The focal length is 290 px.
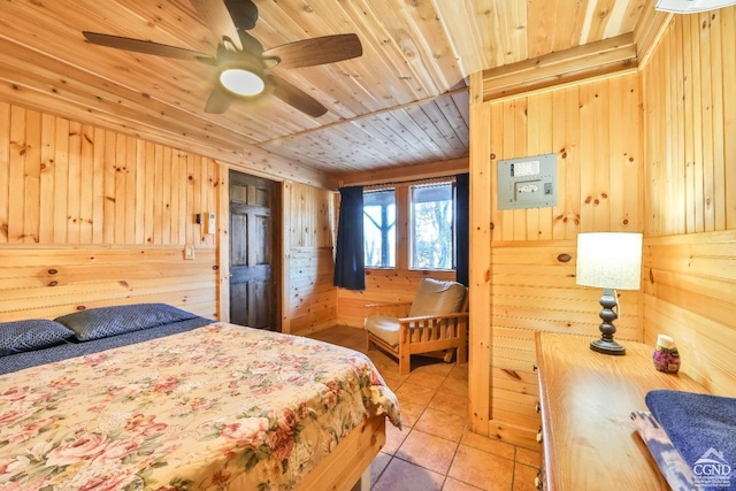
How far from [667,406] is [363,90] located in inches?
87.5

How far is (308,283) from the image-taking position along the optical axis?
4191mm

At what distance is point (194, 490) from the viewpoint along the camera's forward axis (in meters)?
0.71

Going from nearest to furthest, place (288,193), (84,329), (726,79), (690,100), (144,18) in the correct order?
1. (726,79)
2. (690,100)
3. (144,18)
4. (84,329)
5. (288,193)

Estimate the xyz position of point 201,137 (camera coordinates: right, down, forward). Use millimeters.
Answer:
(-1617, -1052, 2848)

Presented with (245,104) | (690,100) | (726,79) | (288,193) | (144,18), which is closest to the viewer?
(726,79)

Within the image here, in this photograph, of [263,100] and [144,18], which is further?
[263,100]

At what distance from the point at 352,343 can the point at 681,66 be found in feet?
11.8

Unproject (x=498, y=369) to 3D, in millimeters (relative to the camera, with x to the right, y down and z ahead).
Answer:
(849, 808, 1904)

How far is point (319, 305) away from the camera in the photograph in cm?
434

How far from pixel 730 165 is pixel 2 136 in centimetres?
355

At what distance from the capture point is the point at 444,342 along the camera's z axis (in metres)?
3.03

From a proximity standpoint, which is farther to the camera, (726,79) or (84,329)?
(84,329)

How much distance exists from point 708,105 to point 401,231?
3231mm

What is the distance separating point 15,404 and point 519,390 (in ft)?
7.68

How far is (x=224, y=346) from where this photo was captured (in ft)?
5.18

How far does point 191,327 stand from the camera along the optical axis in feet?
6.56

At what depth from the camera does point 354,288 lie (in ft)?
14.4

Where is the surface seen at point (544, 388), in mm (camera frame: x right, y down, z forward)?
(608, 491, 1008)

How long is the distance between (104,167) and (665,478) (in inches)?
130

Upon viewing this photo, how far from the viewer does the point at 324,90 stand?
7.02 ft

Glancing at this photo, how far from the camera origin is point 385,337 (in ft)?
10.00

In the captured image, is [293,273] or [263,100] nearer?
[263,100]
